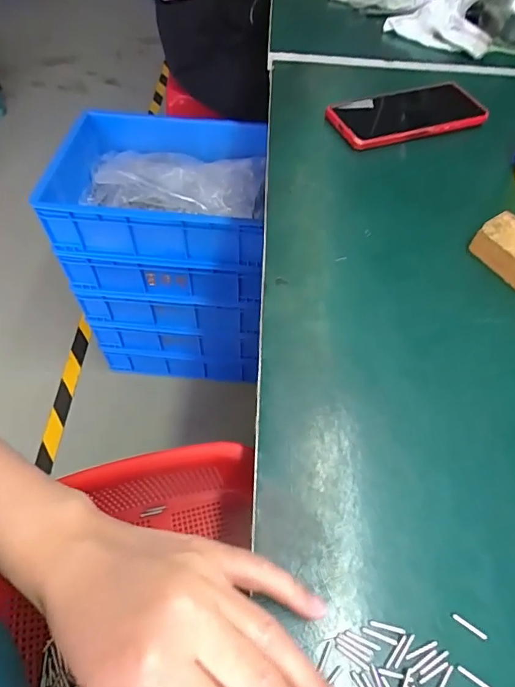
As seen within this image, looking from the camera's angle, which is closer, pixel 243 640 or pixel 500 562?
pixel 243 640

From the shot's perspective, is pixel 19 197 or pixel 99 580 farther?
pixel 19 197

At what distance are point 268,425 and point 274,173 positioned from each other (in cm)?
26.8

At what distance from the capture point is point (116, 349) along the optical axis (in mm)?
1040

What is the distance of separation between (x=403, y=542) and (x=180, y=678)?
0.451ft

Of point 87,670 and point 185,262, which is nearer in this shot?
point 87,670

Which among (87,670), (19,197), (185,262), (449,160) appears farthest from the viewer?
(19,197)

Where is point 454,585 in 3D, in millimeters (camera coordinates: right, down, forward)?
(106, 130, 241)

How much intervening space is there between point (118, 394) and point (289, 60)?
2.766 ft

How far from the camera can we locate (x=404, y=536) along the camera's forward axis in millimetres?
254

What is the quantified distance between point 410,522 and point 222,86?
1.125 m

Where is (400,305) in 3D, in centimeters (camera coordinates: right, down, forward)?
(11.1, -2.9, 35.0)

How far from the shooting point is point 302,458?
0.277m

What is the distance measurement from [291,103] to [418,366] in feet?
1.099

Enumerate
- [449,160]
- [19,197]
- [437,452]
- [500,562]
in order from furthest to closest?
[19,197] > [449,160] > [437,452] > [500,562]

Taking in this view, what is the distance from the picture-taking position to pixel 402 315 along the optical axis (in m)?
0.346

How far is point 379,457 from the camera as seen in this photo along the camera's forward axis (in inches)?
11.11

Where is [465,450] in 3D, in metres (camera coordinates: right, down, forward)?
(0.135, 0.069, 0.290)

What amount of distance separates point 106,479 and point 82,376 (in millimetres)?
865

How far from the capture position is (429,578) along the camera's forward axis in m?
0.242

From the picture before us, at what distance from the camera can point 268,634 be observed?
196 millimetres

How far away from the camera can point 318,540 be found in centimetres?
25.1

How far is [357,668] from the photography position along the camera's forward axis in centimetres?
21.8
